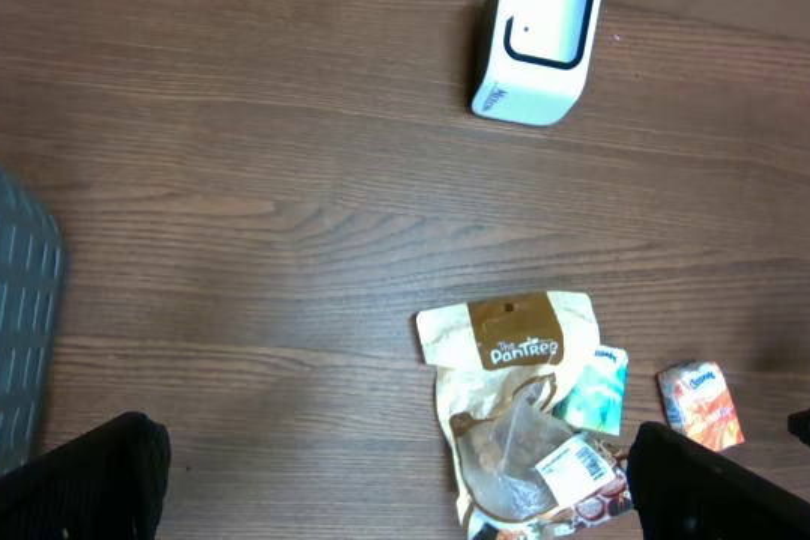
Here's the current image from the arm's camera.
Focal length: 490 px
Straight-line distance, gripper fingertips to the barcode label near (576, 471)?
=> About 32.9 cm.
Is the tool tip left of the teal packet near (589, 409)?
=> Yes.
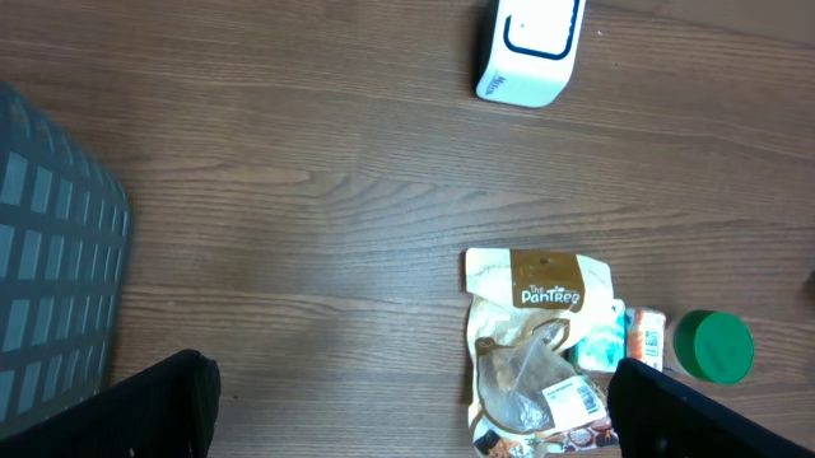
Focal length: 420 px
Straight-line distance, gripper fingertips to the green lid near (711, 339)?
=> About 40.3 cm.
Is the tool tip left of the grey basket near (66, 211)?
=> No.
